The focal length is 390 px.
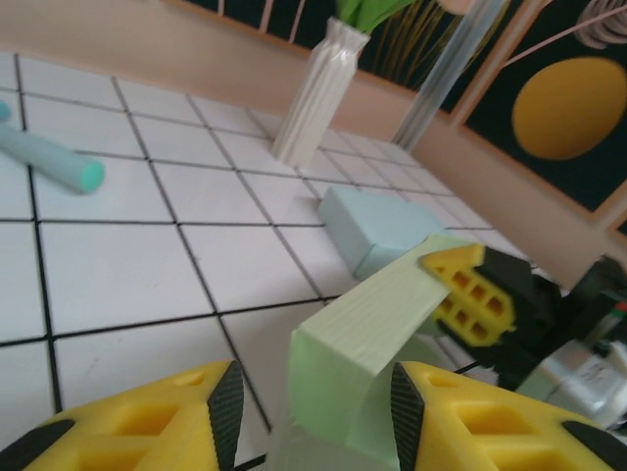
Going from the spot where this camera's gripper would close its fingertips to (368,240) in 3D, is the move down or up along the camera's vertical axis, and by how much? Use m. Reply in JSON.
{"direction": "up", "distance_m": 0.031}

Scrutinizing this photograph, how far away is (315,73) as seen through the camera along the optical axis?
0.46 m

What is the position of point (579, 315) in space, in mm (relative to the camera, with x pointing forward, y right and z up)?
(189, 132, -38)

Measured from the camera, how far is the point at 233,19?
22.33 inches

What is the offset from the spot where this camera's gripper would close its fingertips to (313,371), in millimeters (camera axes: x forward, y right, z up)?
(64, 0, -20)

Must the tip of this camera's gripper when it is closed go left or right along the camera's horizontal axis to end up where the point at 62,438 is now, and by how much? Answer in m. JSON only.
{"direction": "left", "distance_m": 0.040}

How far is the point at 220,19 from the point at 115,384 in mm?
530

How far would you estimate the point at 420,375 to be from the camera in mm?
81

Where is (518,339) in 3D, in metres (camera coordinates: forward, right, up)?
(0.211, 0.113, -0.055)

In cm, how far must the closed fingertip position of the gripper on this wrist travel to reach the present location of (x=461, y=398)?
3.5

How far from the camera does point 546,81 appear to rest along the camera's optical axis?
71.0 cm

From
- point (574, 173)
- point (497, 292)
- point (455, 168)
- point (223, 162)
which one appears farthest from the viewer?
point (455, 168)

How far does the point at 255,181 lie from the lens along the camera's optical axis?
452 mm

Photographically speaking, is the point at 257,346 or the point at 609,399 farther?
the point at 257,346

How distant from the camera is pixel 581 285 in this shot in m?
0.20

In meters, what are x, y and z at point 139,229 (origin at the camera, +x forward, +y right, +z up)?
(0.306, -0.136, 0.007)

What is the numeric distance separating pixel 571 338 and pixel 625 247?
56.5 cm

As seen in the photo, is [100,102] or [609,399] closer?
[609,399]

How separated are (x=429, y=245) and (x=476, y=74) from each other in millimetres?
689

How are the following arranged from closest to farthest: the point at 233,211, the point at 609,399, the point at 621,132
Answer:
the point at 609,399 < the point at 233,211 < the point at 621,132

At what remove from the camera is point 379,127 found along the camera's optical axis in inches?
34.35

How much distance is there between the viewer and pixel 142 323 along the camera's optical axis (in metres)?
0.24

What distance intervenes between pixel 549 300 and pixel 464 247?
5.5 cm

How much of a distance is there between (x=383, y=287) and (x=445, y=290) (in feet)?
0.15

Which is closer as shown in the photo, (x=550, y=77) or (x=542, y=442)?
(x=542, y=442)

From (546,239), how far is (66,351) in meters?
0.74

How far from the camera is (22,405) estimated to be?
17.9 cm
